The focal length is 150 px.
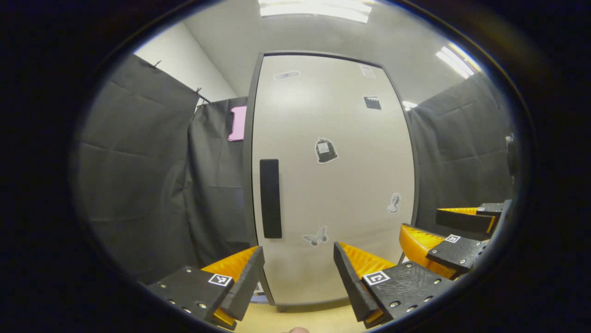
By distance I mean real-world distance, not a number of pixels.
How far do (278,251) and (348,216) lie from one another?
13.7 centimetres

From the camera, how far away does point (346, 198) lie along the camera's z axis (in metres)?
0.221

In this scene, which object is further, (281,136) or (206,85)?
(206,85)

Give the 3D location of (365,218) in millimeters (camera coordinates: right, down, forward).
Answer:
(123, 101, 220)

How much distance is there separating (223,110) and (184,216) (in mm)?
827

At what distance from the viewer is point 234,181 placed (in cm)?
76.2

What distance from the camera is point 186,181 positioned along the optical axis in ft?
2.277

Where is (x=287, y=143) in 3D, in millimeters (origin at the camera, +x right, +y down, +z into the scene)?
(-11, -44, 225)

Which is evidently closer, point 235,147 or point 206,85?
point 235,147

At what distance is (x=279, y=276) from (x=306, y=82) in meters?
0.430

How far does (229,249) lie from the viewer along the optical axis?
2.174ft

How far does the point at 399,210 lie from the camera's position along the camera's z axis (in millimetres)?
224

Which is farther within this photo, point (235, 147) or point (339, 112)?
point (235, 147)

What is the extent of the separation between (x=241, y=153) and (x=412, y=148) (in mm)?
808

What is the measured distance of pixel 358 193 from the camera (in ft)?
0.730

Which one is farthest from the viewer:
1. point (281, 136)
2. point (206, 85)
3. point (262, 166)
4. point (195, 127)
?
point (206, 85)

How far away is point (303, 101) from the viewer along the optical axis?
233mm

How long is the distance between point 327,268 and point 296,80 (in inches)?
16.38

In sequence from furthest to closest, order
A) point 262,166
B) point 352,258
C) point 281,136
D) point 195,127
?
point 195,127
point 281,136
point 262,166
point 352,258

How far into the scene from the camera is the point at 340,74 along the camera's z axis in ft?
0.799

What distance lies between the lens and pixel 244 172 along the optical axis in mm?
223

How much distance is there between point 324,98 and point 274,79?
0.356ft

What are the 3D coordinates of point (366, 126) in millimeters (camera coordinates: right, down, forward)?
(130, -85, 233)
